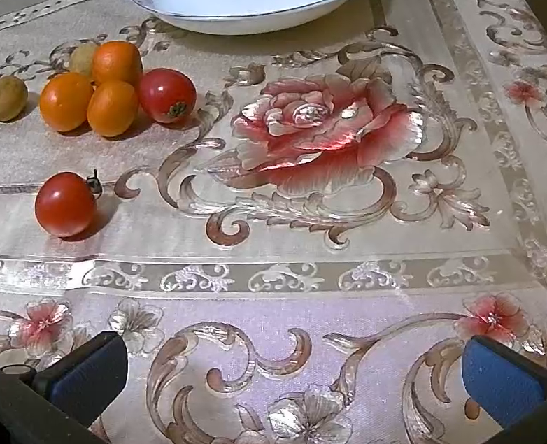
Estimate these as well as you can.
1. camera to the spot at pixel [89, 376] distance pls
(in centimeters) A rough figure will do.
roughly 10 centimeters
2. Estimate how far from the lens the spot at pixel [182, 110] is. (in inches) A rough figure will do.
roughly 10 inches
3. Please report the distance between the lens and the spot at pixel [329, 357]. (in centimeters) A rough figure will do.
roughly 18 centimeters
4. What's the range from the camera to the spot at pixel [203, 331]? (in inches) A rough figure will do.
roughly 8 inches
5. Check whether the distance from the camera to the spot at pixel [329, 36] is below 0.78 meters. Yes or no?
yes
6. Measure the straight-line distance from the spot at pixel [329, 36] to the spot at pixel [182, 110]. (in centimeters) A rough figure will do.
roughly 12 centimeters
